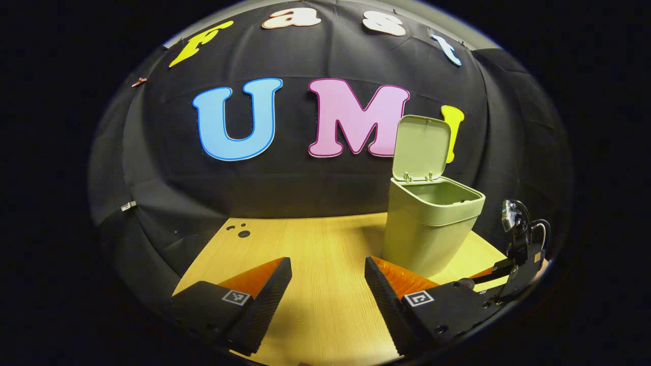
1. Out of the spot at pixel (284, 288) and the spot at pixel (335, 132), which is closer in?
The spot at pixel (284, 288) is nearer.
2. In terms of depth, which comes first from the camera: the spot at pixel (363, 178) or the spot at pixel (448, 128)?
The spot at pixel (448, 128) is closest.
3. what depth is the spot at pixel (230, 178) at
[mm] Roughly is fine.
That's 536 mm.
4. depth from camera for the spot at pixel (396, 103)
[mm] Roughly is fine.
Roughly 459 mm from the viewpoint.
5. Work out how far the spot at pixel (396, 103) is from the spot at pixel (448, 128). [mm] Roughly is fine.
approx 208 mm
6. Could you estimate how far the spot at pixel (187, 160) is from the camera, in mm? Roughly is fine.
I'd say 456 mm.
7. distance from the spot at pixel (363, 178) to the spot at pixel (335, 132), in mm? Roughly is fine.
They're about 225 mm apart.
